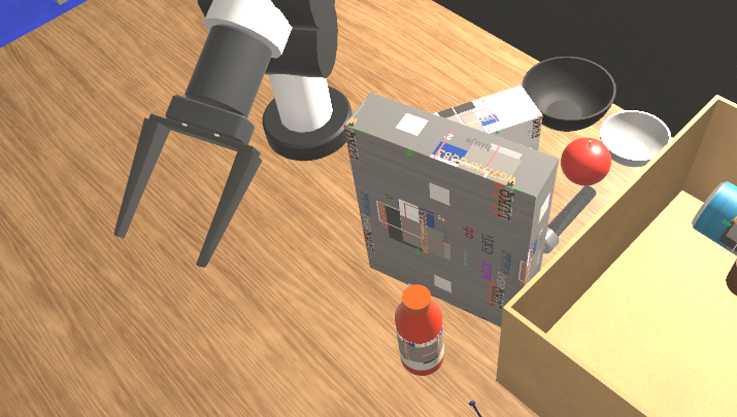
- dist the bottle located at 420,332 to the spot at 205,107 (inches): 12
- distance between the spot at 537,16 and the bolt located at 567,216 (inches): 31
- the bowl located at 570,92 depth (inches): 42
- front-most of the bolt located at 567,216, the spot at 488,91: bolt located at 567,216
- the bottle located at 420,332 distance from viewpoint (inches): 30
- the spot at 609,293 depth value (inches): 34
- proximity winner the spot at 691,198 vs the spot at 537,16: spot at 691,198
